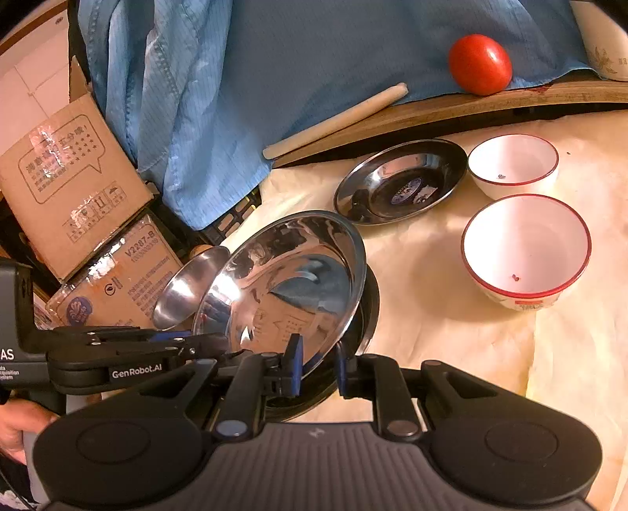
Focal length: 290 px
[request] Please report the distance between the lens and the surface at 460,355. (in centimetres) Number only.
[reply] 13.3
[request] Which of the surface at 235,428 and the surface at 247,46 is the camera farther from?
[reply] surface at 247,46
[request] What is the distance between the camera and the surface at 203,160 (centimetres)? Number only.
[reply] 42.0
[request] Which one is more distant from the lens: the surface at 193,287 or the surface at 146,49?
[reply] surface at 193,287
